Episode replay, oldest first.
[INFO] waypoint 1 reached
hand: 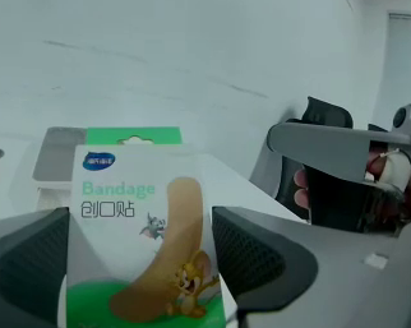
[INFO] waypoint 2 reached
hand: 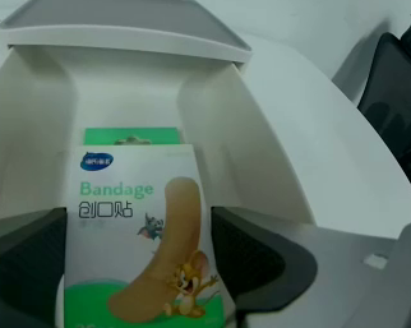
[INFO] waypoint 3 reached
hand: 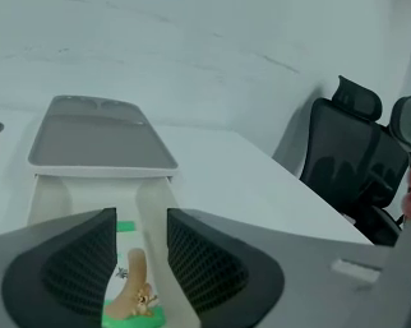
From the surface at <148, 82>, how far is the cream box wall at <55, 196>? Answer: about 40.9 cm
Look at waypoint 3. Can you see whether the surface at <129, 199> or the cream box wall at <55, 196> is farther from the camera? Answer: the surface at <129, 199>
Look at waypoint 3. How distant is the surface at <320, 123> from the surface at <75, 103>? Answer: about 106.5 cm
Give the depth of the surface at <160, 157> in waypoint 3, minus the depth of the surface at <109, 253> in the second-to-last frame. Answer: 19.7 cm
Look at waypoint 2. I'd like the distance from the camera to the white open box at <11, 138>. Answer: about 8.2 cm
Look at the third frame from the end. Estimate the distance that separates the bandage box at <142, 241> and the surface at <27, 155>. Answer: about 50.7 cm
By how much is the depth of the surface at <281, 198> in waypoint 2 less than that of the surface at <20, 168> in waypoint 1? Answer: 19.4 cm
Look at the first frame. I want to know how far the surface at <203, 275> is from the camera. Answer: about 9.2 cm
